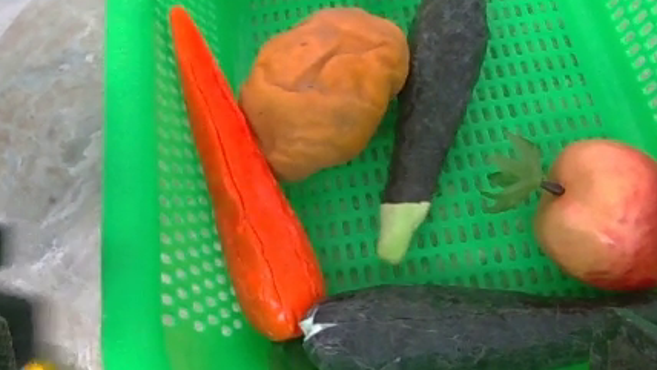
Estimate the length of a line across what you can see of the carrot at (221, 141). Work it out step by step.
Real size ~ 14.8 cm
Edge pixels: (169, 10), (298, 333)
Size in pixels = sqrt((298 - 169)**2 + (333 - 10)**2) = 348 px
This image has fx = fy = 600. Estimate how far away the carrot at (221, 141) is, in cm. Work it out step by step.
Distance = focal length * real size / size in pixels = 600 * 14.8 / 348 = 25.5 cm
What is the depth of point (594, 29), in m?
0.31
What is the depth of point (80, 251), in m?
0.31
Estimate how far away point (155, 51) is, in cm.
24.8
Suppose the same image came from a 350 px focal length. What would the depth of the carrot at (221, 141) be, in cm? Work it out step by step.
Distance = focal length * real size / size in pixels = 350 * 14.8 / 348 = 14.9 cm
